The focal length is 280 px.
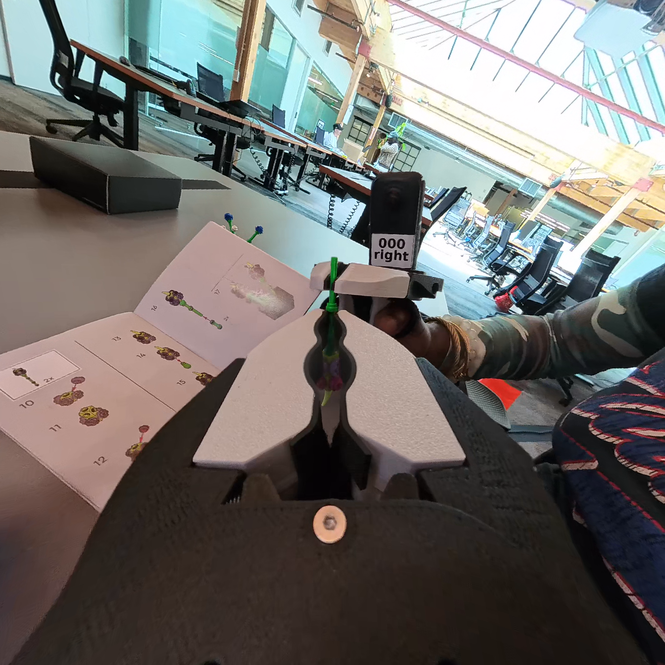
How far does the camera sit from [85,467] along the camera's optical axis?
0.448 feet

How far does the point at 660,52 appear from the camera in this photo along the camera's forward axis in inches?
139.13

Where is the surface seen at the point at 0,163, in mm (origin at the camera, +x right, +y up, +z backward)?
(-401, 204, -337)

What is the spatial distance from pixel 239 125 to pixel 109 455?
3110 mm

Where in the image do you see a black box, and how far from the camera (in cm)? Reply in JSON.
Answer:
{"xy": [104, 176], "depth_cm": 31.7}

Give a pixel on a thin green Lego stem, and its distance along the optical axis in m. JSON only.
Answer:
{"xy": [331, 287], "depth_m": 0.135}

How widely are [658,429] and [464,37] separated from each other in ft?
21.86

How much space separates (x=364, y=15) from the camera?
4998 mm

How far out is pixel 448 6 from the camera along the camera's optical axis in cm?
429.9

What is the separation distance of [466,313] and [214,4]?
5.75 metres

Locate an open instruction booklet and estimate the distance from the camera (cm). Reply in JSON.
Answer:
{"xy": [151, 345], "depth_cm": 20.9}

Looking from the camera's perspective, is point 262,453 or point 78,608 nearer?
point 78,608

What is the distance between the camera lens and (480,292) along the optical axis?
4221 mm

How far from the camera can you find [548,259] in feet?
8.67

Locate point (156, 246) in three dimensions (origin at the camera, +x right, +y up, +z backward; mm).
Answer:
(-206, 100, -326)

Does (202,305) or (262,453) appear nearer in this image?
(262,453)

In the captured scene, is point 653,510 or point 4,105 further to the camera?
point 4,105

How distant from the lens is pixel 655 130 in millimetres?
4209

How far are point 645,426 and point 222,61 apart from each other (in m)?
6.48

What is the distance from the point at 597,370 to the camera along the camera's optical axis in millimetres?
325
